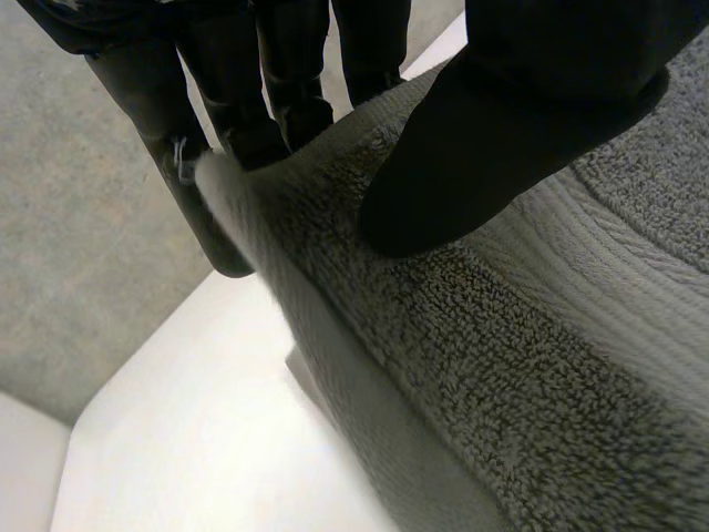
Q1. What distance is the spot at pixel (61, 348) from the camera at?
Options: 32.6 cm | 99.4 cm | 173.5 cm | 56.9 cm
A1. 56.9 cm

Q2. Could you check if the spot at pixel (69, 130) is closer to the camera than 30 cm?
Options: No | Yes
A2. No

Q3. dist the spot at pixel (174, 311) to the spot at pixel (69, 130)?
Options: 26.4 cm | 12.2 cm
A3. 26.4 cm

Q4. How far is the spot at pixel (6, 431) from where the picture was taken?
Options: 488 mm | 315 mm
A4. 488 mm

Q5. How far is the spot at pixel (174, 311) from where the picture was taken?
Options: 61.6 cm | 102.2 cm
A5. 61.6 cm

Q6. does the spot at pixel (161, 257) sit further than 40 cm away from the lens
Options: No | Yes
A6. Yes

